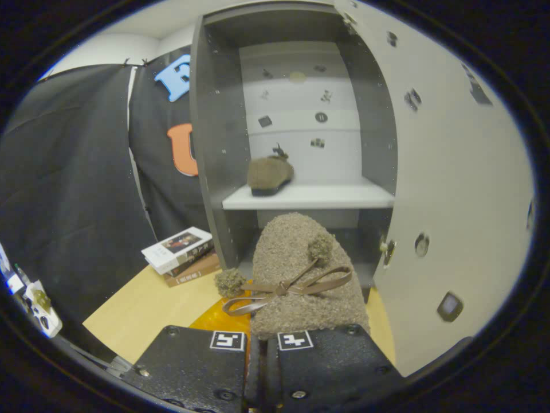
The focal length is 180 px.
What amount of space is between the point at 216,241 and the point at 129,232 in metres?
0.780

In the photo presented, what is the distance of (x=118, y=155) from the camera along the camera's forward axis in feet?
2.185

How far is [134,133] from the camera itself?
0.705 meters

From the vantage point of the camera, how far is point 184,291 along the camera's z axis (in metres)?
0.512

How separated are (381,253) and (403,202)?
0.166 meters

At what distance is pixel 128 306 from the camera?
36.5cm

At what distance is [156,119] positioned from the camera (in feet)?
2.361

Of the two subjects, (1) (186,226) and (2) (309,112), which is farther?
(1) (186,226)

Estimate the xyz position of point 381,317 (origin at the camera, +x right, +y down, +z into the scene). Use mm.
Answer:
(302, 339, 341)

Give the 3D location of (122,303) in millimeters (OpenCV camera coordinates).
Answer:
(-507, 385, 368)

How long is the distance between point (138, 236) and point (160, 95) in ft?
3.035

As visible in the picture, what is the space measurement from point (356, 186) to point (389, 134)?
174 millimetres

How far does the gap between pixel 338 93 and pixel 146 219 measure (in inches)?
45.14

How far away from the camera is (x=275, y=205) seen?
1.188ft

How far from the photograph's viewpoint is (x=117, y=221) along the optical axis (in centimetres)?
69.8

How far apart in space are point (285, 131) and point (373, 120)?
0.875 feet

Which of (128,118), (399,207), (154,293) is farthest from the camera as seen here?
(128,118)

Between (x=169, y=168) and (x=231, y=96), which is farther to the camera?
(x=169, y=168)

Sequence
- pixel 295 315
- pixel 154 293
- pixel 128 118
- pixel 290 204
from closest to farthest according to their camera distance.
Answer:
pixel 295 315 < pixel 290 204 < pixel 154 293 < pixel 128 118

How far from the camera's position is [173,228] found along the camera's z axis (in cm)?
90.2

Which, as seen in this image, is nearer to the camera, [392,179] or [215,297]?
[392,179]

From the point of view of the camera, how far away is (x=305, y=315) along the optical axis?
8.7 cm

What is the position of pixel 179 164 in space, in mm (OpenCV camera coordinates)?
(-453, -232, 781)
